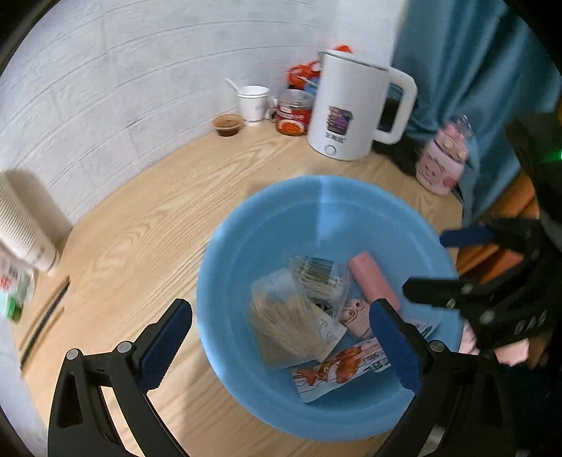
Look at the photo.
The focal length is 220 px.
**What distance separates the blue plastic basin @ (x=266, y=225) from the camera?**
Around 241 mm

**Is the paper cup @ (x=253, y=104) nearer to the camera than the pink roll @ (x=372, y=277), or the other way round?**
The pink roll

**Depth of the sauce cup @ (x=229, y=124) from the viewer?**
Around 413 mm

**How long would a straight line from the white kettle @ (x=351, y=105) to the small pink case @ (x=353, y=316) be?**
Around 337 mm

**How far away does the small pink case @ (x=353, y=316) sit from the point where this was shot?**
Around 221 mm

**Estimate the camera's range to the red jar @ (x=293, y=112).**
Around 392 mm

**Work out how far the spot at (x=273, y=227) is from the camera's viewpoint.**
Around 246 mm

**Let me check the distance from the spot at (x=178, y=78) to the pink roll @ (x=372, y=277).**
Around 478 mm

